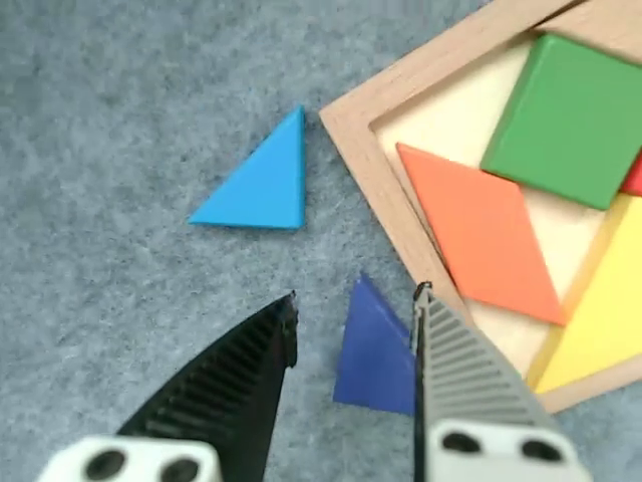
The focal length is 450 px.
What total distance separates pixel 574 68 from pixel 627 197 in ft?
0.130

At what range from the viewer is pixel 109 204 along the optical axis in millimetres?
144

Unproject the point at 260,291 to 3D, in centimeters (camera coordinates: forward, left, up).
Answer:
(15.1, 2.0, -1.7)

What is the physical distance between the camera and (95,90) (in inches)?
5.19

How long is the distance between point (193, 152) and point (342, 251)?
0.055 meters

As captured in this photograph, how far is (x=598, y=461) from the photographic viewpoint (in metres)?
0.164

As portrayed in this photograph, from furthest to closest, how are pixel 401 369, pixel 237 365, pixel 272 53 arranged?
pixel 401 369, pixel 272 53, pixel 237 365

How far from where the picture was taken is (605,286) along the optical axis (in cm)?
13.2

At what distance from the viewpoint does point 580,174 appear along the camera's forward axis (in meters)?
0.120

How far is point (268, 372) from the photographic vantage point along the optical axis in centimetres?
10.4

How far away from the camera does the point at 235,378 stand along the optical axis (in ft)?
0.313

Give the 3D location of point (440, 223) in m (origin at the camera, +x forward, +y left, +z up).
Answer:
(0.130, -0.035, 0.005)

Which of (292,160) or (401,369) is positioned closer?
(292,160)

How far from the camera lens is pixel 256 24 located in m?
0.123

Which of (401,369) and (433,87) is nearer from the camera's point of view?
(433,87)

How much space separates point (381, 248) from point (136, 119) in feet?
0.273

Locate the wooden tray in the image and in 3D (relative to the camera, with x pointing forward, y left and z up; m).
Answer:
(348,119), at (0.122, -0.008, 0.033)

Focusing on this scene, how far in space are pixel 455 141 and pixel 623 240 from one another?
0.177ft
